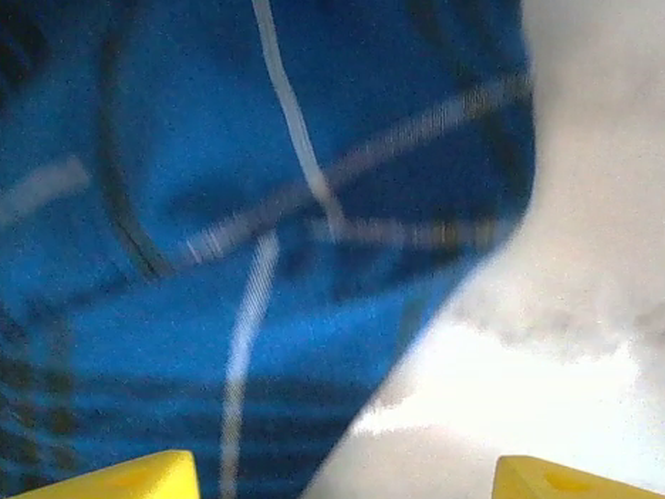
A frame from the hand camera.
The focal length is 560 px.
### The spot at (411, 354) is less than 30 cm from camera, true? Answer yes or no.
yes

### How far into the scene is the spot at (277, 162), counting from the camera, in centimeters?
12.6 cm

### closer to camera: the spot at (509, 84) or the spot at (299, 452)?
the spot at (509, 84)

### Give me the depth of the spot at (529, 23). I need it in centimeters.
12.1 cm

